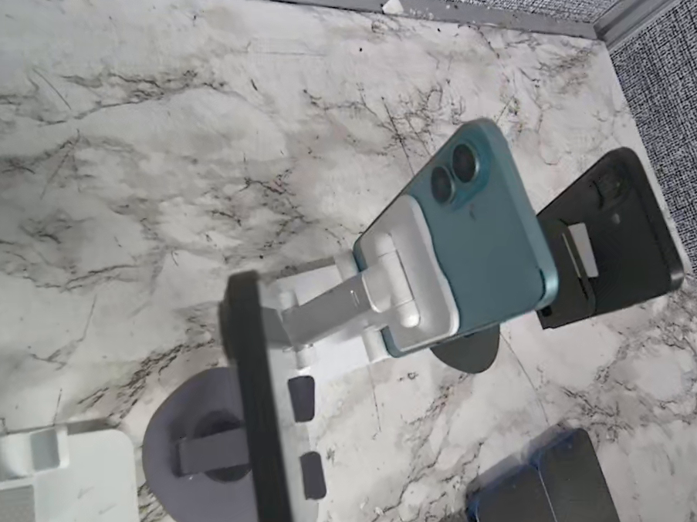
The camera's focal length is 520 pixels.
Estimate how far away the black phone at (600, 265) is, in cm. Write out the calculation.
True size ≈ 6.9 cm
Endpoints: (571, 185), (617, 309)
Apparent size = √((617 - 571)² + (309 - 185)²) = 132 px
Distance = focal length · true size / apparent size = 520 · 6.9 / 132 = 27.2 cm
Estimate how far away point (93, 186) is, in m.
0.29
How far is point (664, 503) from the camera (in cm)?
47.0
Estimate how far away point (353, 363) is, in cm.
33.8
